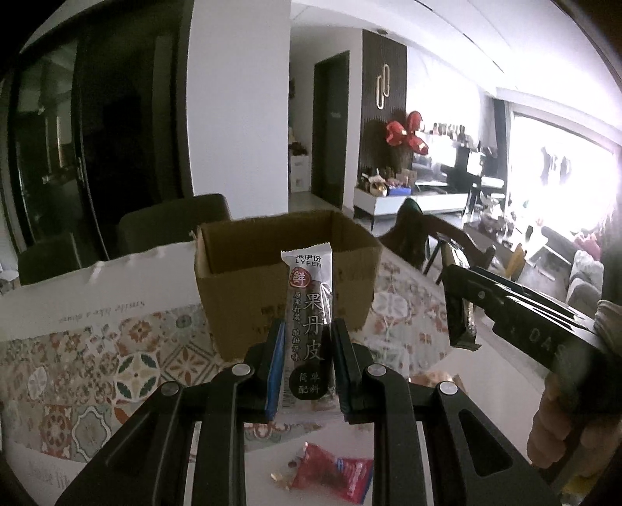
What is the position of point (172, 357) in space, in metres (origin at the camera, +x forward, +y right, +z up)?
(0.303, -0.208, -0.141)

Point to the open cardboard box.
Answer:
(284, 273)

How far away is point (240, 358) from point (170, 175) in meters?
1.358

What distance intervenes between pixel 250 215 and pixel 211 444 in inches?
59.24

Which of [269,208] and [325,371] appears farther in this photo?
[269,208]

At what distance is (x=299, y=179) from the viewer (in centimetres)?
350.3

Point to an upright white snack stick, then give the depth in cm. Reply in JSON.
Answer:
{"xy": [309, 323], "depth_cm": 11.5}

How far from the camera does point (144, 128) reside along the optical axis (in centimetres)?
103.9

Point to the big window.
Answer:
(560,164)

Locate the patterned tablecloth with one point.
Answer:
[97,362]

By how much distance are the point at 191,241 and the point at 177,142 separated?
80.7 cm

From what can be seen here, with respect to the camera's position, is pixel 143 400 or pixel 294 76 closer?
pixel 143 400

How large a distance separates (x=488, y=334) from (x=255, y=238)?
17.96 inches

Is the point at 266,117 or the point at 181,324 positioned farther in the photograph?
the point at 266,117

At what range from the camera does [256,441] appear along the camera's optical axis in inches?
8.40

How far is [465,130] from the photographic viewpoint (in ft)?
8.912

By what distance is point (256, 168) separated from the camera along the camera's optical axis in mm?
1324

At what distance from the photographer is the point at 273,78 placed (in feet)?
3.491

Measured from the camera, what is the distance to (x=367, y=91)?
1.983 metres

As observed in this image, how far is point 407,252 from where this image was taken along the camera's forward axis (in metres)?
0.755

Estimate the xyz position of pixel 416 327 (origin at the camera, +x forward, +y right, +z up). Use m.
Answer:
(0.371, 0.185, -0.107)
